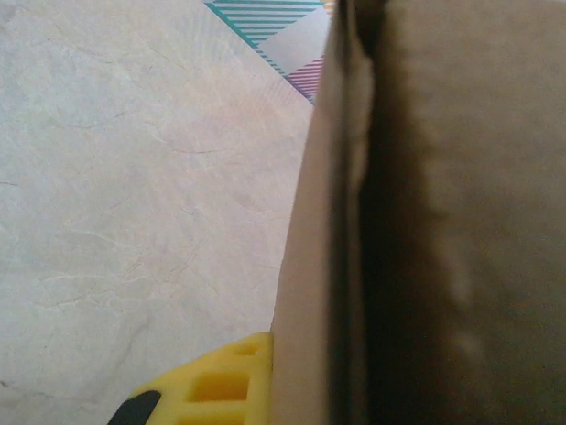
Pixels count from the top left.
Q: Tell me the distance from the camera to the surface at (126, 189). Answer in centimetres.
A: 17.1 cm.
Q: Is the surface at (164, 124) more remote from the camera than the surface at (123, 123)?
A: Yes.
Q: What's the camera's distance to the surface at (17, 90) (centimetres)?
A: 13.7 cm.
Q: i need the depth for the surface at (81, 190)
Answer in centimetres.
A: 14.9 cm.
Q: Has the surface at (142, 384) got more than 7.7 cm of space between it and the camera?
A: Yes.
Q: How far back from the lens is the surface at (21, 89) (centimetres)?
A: 13.8 cm.
